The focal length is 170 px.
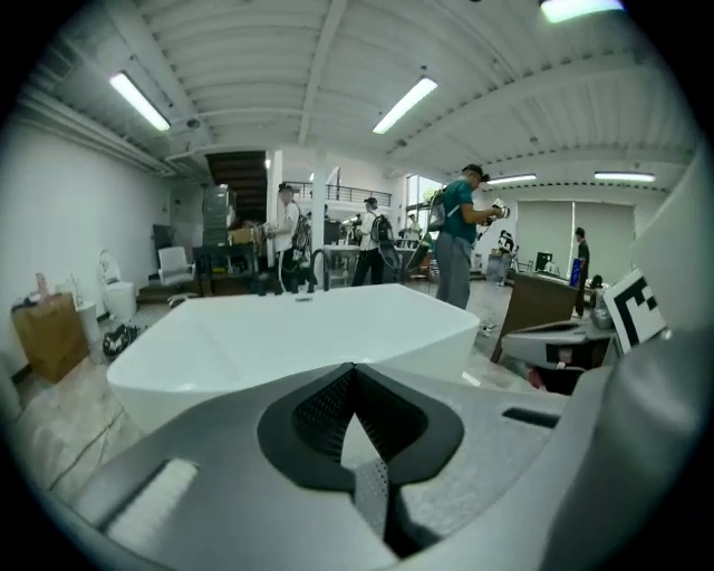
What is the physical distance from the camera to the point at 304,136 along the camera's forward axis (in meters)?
2.237

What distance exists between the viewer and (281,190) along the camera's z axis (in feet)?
5.466

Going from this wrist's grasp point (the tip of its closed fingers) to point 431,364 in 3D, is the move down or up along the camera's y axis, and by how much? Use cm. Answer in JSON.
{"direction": "down", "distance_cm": 26.0}

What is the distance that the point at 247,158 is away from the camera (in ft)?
8.766

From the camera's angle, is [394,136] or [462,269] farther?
[394,136]

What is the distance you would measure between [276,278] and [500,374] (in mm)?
3281

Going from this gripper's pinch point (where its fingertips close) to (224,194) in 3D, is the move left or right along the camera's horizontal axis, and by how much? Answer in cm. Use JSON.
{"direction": "left", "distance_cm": 246.8}

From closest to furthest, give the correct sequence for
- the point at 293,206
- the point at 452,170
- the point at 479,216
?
the point at 479,216, the point at 293,206, the point at 452,170

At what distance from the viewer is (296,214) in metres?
1.753

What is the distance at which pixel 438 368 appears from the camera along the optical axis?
0.618 metres

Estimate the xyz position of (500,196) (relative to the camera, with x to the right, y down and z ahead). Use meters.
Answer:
(4.479, -2.675, 3.932)

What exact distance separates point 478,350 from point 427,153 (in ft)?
12.493

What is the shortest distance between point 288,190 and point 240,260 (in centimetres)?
206.7

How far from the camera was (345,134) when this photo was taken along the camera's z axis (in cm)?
249.2

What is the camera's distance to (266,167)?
304.5 centimetres

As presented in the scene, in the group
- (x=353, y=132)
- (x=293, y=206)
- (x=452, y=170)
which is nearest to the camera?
(x=293, y=206)

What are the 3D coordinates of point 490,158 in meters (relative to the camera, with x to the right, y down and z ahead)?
(2.827, -2.617, 2.490)

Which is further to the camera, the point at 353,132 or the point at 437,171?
the point at 437,171

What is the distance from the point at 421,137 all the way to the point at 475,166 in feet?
5.608

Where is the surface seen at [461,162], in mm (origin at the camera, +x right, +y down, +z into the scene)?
(2398, -2755, 2978)

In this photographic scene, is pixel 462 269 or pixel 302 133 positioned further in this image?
pixel 302 133

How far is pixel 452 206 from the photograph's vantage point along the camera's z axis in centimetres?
124.7

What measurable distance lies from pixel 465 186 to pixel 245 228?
324.5 centimetres

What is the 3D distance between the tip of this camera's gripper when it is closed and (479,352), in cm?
172.6

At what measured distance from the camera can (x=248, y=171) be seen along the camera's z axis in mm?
2954

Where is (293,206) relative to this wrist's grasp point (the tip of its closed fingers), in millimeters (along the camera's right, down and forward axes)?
(-711, -914, 1636)

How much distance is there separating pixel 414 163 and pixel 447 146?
0.980 meters
